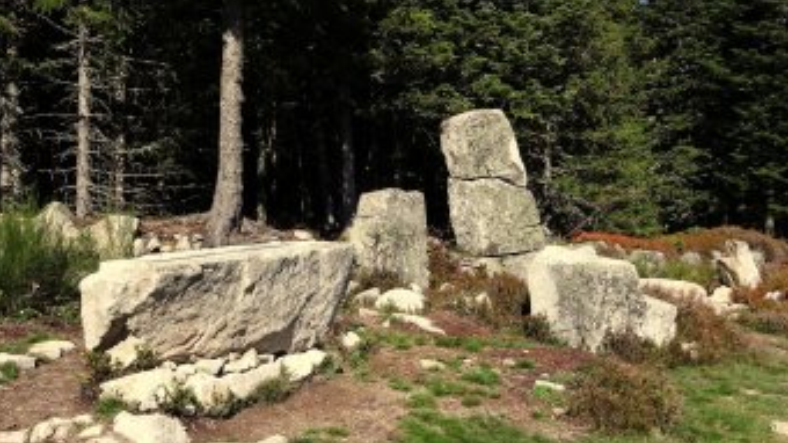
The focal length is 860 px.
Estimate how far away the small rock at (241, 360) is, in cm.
871.1
